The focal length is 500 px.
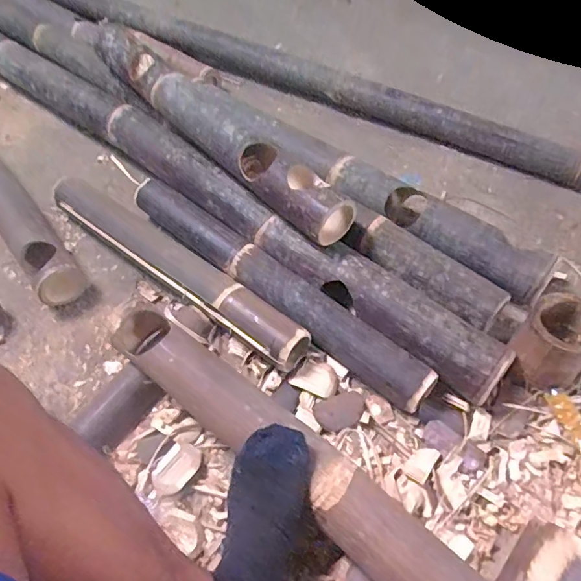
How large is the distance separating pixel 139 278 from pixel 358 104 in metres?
0.555

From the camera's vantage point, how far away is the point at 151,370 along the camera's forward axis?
658 mm

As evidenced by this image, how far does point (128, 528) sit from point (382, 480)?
324 millimetres

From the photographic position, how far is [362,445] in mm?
636

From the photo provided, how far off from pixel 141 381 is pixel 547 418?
0.531m

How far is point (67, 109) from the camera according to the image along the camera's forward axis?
103.1 centimetres

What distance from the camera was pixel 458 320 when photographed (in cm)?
64.4

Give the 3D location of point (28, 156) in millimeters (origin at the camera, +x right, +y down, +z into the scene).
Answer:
(-527, -270, 997)

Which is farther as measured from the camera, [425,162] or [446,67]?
[446,67]

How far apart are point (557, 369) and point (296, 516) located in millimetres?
361

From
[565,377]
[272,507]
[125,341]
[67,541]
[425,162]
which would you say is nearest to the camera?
[67,541]

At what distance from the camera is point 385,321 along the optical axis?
26.01 inches

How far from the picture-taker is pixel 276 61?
1.063 meters

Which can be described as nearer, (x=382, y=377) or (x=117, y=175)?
(x=382, y=377)

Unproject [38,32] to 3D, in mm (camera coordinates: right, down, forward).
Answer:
(-554, -568, 1089)

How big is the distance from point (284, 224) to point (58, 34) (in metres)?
0.776

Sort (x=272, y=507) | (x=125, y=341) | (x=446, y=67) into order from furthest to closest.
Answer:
(x=446, y=67) → (x=125, y=341) → (x=272, y=507)

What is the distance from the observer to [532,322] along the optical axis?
61.2cm

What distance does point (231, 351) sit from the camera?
28.91 inches

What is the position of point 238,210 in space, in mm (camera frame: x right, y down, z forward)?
(-83, -129, 799)

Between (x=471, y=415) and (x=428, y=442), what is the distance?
6.7 centimetres

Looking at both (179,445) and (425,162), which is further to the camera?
(425,162)

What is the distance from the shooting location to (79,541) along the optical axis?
1.209 ft
